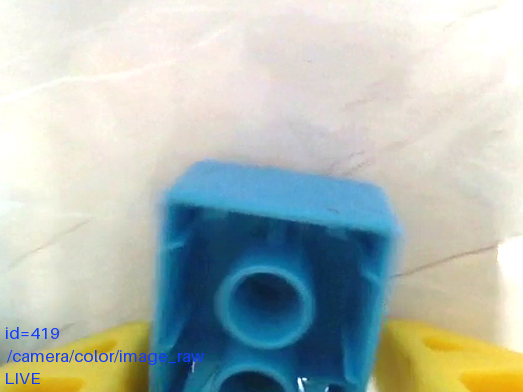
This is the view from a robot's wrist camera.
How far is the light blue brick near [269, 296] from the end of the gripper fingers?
~22 mm.
